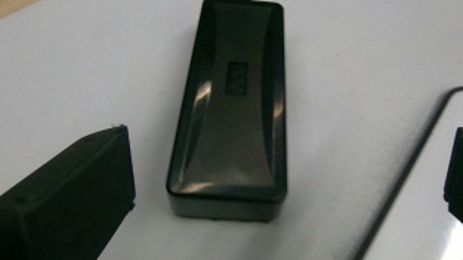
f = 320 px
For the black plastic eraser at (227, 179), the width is 4.7 centimeters.
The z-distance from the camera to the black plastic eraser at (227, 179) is 13.1 centimeters.
